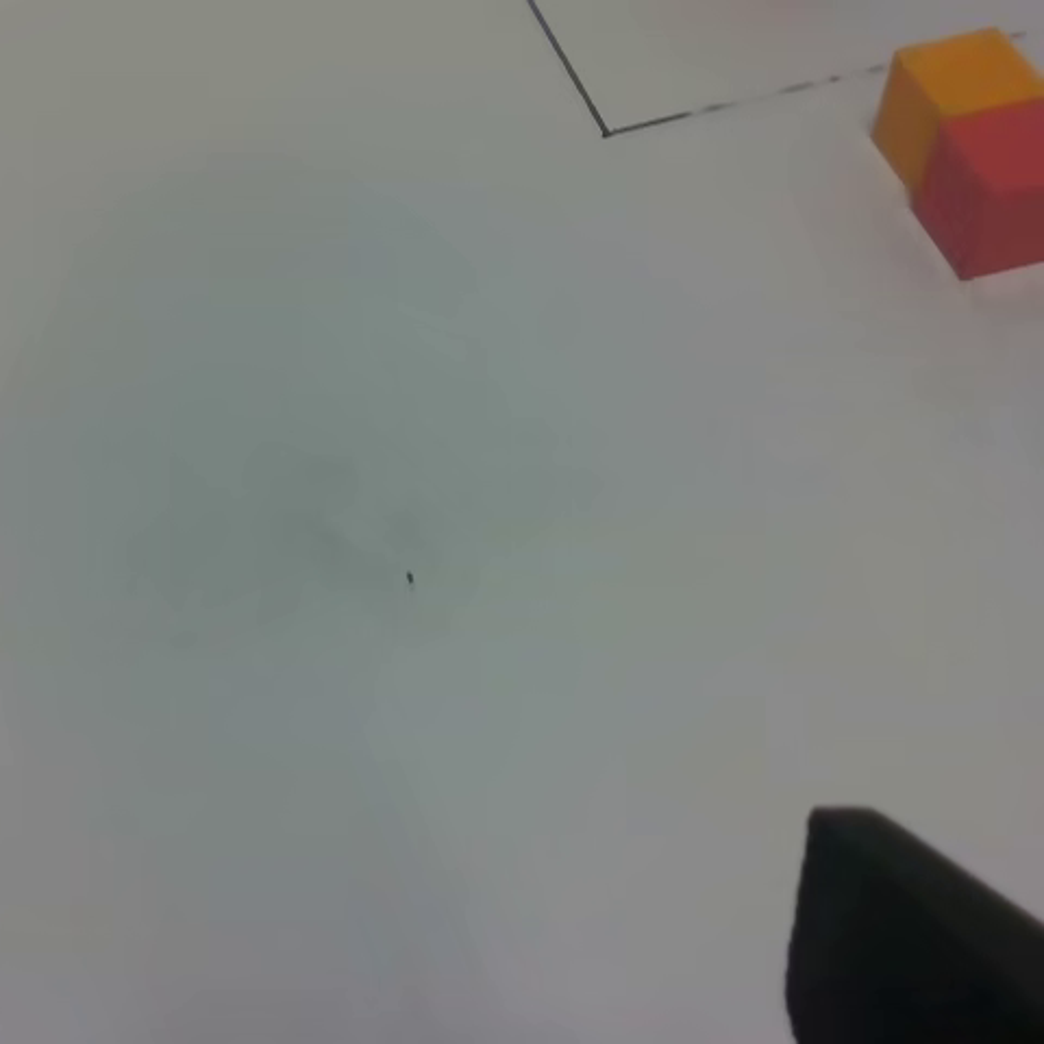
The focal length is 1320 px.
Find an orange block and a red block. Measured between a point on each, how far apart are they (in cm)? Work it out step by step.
Orange block: pixel (968, 75), depth: about 48.0 cm
Red block: pixel (979, 205), depth: about 45.8 cm
Offset across the image: about 5.3 cm
Depth offset = 48.0 - 45.8 = 2.2 cm
Distance = sqrt(offset across the image^2 + depth offset^2) = sqrt(5.3^2 + 2.2^2) = 5.7 cm
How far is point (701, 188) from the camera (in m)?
0.51
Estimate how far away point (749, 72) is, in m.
0.55
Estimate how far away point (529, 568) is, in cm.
40.5
